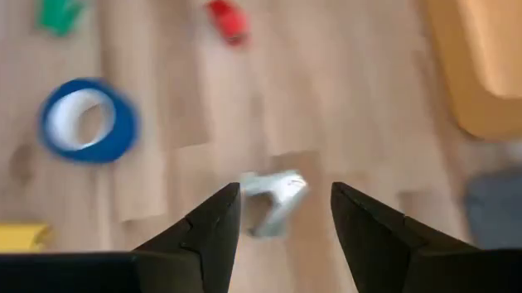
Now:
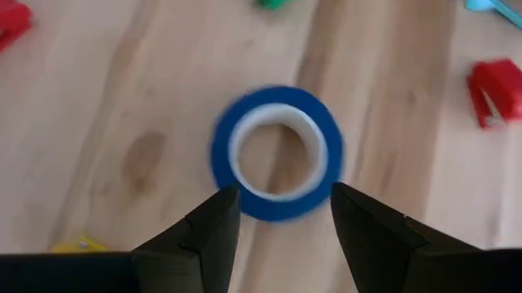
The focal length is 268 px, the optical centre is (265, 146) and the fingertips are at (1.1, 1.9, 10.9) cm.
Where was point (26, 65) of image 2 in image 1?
out of view
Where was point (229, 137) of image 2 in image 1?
[46, 124]
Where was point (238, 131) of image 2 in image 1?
[55, 118]
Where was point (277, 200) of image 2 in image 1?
[93, 144]
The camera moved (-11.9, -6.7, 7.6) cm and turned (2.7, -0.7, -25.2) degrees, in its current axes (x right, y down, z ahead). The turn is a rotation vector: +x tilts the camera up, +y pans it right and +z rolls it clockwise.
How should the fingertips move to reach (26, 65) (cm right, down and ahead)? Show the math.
In image 1: out of view, so can't triangulate
Depth by eye: about 14.0 cm
Right of the camera = (x - centre x) * depth / focal length = (26 - 265) * 14.0 / 268 = -12.5 cm
Down from the camera = (y - centre y) * depth / focal length = (65 - 146) * 14.0 / 268 = -4.2 cm
From the fingertips = (right, down, depth) - fingertips = (-12.5, -4.2, 14.0) - (1.1, 1.9, 10.9) = (-13.6, -6.1, 3.1) cm
Between the fingers? no
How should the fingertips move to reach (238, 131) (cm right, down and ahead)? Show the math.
In image 1: (55, 118)
Lens distortion: small
With the camera's turn undone = (55, 118) rotated by (-2.7, 0.7, 25.2) degrees = (91, 46)
Disparity in x = 91 - 238 = -147 px
Pixels from centre = 91 - 265 = -174 px
Depth = (focal length * move right - pixels from centre * move ahead) / disparity = (268 * (-11.9) - (-174) * 7.6) / (-147) = (-3189.2 - (-1322.4)) / (-147) = -1866.8 / (-147) = 12.7 cm
Right of the camera = (x - centre x) * depth / focal length = (238 - 265) * 12.7 / 268 = -1.3 cm
Down from the camera = (y - centre y) * depth / focal length = (131 - 146) * 12.7 / 268 = -0.7 cm
From the fingertips = (right, down, depth) - fingertips = (-1.3, -0.7, 12.7) - (1.1, 1.9, 10.9) = (-2.4, -2.6, 1.8) cm
Between the fingers? no
